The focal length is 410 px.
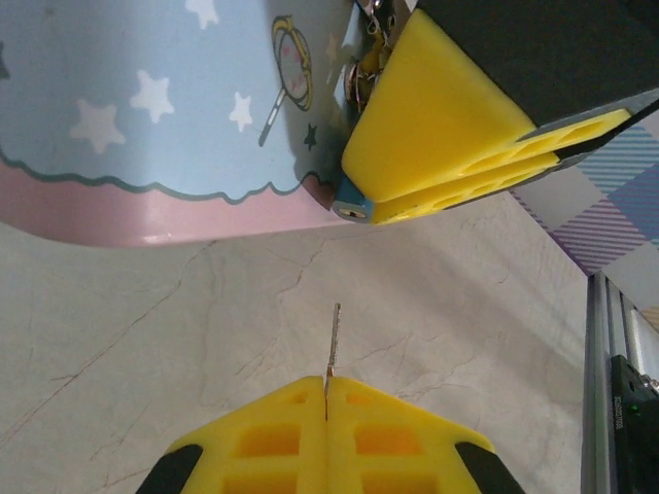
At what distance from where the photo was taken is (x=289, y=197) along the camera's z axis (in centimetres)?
9.5

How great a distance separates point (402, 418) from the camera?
0.234ft

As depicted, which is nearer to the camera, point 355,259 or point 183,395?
point 183,395

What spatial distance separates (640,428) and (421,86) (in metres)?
0.41

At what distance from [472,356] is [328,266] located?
0.13 metres

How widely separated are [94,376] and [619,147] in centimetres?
67.0

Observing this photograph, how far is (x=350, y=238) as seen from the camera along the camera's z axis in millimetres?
296

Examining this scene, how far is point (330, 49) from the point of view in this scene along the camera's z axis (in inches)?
3.69

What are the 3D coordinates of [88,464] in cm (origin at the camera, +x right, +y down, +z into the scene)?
(-8.0, 7.3, 13.6)

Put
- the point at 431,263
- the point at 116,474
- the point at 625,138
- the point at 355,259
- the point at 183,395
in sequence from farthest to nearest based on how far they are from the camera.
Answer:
the point at 625,138 > the point at 431,263 > the point at 355,259 > the point at 183,395 > the point at 116,474

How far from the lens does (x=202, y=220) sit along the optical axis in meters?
0.07

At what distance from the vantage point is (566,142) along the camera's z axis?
0.10 metres

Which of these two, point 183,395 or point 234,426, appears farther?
point 183,395

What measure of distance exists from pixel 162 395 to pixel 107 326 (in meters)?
0.04

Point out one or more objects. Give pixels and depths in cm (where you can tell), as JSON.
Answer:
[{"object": "padlock", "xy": [347, 203], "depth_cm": 10.1}, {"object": "key", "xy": [333, 340]}]

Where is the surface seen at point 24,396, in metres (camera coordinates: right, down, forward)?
(-0.102, 0.051, 0.136)

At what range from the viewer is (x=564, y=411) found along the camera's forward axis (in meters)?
0.33

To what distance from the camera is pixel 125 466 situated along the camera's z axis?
141mm
